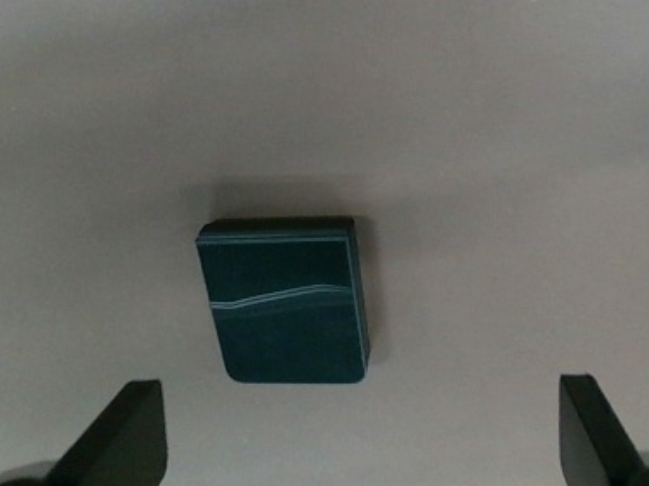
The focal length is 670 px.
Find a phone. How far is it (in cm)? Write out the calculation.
Position in the image: (285, 302)
Edge pixels: (211, 309), (363, 294)
Span in pixels = √((363 − 211)² + (309 − 294)²) = 153 px
Actual span ≈ 7.1 cm
Distance = focal length × actual span ÷ span in pixels = 670 × 7.1 ÷ 153 = 31.1 cm
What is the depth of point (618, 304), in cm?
30.5
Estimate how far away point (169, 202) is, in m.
0.311
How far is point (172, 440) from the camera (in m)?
0.367
